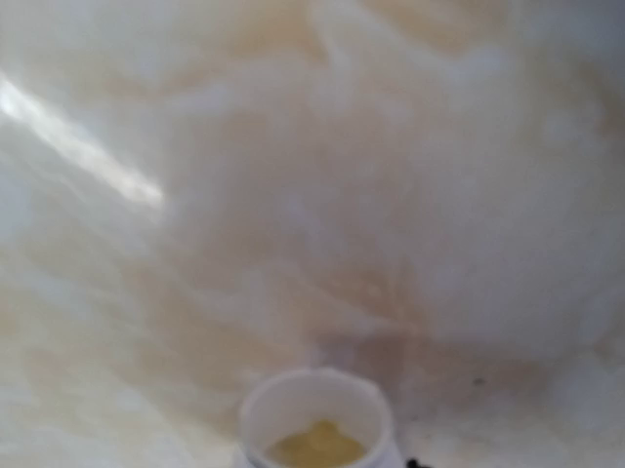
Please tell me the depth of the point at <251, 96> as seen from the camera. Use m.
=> About 0.075 m.
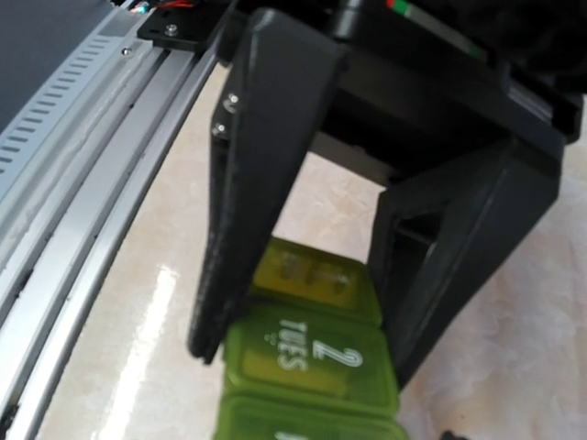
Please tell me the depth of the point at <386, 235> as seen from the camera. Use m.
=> About 0.143 m.
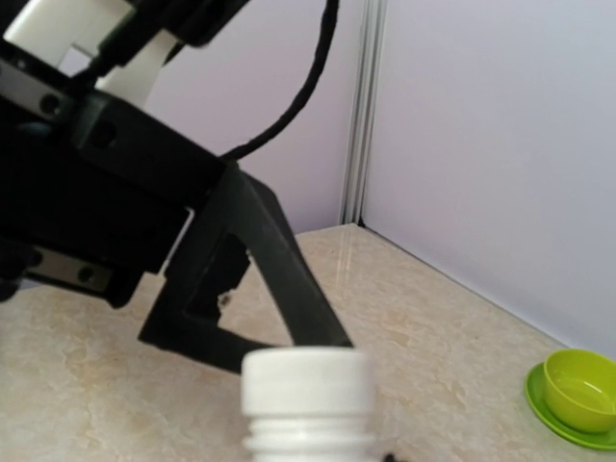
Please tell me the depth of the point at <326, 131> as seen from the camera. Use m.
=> About 0.934 m.
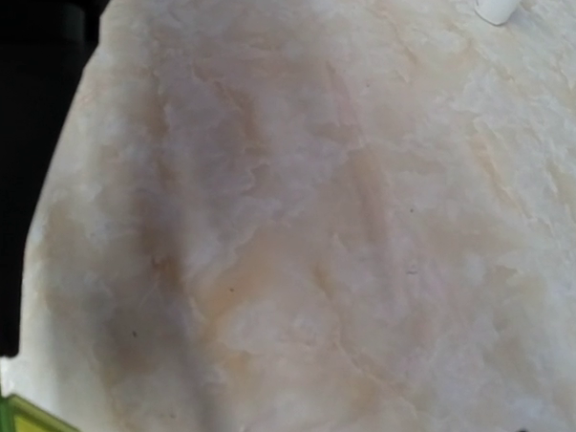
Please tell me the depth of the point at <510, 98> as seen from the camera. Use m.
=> About 0.320 m.
